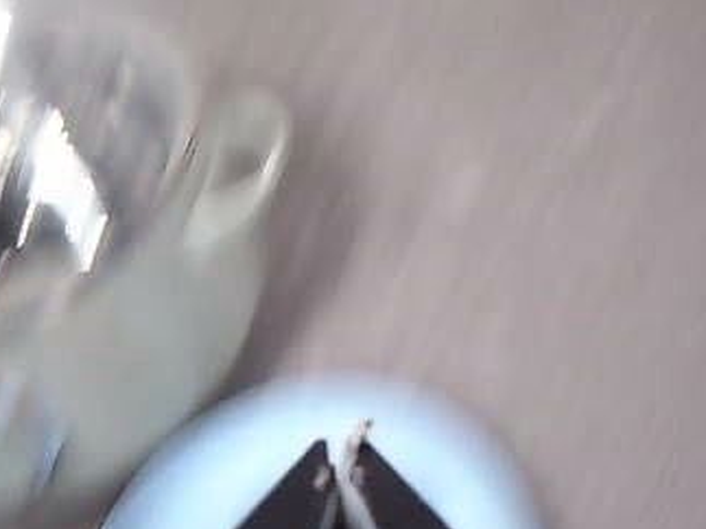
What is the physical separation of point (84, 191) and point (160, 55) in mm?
129

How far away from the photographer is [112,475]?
0.454m

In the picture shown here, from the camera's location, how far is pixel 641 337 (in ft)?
1.608

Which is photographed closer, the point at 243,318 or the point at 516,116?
the point at 243,318

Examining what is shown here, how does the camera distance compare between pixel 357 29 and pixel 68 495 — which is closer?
pixel 68 495

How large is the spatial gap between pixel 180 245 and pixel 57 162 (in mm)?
171

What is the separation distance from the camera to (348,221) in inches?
22.77

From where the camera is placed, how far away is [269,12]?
28.70 inches

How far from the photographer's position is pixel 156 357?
43.6 centimetres

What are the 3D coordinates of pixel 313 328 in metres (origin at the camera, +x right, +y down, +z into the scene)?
(-0.021, 0.035, 0.530)

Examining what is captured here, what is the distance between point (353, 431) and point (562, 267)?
14.8 cm

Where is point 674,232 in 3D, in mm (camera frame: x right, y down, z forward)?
(172, -17, 530)

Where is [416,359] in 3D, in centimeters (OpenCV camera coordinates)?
(3.3, 4.9, 50.6)

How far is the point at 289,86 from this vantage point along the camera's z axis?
2.203 feet

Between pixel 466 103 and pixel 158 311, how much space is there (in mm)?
283

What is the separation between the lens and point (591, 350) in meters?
0.490

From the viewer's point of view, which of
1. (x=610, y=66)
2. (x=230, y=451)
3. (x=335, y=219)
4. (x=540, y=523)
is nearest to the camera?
(x=540, y=523)

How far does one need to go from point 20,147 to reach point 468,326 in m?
0.269

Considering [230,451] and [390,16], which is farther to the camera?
[390,16]

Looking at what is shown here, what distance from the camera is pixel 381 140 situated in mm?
620

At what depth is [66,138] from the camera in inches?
21.73

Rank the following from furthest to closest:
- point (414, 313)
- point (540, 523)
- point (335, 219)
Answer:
1. point (335, 219)
2. point (414, 313)
3. point (540, 523)

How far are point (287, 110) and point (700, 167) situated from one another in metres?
0.262
